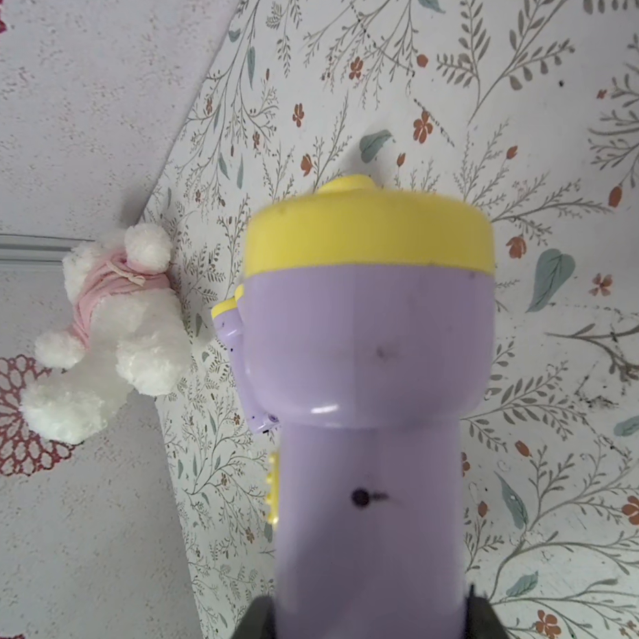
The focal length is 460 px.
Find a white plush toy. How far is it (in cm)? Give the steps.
Location: (125, 348)
Endpoints: (91, 435), (146, 223)
Size in pixels = sqrt((146 - 91)^2 + (435 - 223)^2) = 219 px
Actual size: about 23.8 cm
Distance = focal length * actual size / size in pixels = 460 * 23.8 / 219 = 50.0 cm
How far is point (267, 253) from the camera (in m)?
0.079
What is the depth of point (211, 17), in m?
0.469
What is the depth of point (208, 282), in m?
0.544
